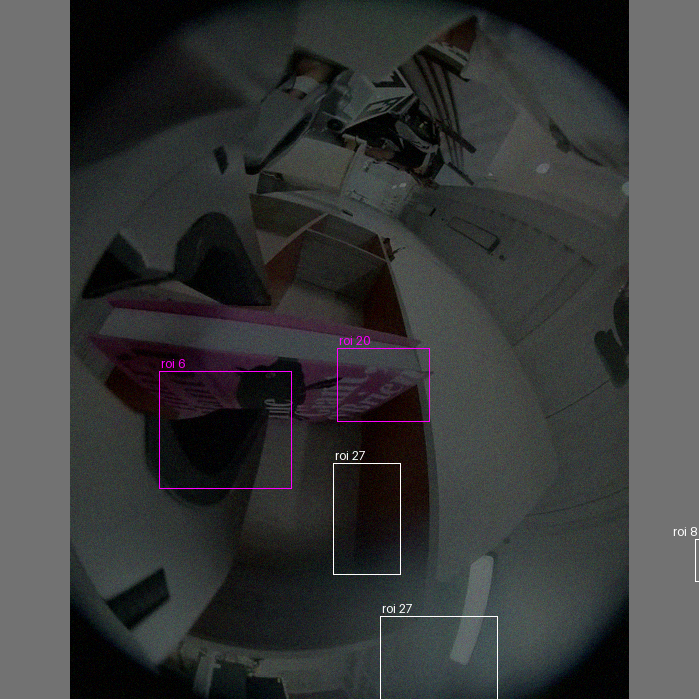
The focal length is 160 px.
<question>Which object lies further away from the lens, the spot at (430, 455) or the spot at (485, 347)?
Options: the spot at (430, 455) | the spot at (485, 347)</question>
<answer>the spot at (485, 347)</answer>
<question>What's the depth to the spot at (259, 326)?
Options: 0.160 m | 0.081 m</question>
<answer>0.081 m</answer>
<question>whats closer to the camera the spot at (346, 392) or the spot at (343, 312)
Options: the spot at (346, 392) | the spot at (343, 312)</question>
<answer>the spot at (346, 392)</answer>
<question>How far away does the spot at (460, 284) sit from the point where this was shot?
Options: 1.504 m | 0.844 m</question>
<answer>1.504 m</answer>
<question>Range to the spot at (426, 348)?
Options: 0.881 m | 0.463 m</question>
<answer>0.463 m</answer>
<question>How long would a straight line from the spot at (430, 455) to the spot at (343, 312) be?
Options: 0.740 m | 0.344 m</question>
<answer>0.344 m</answer>
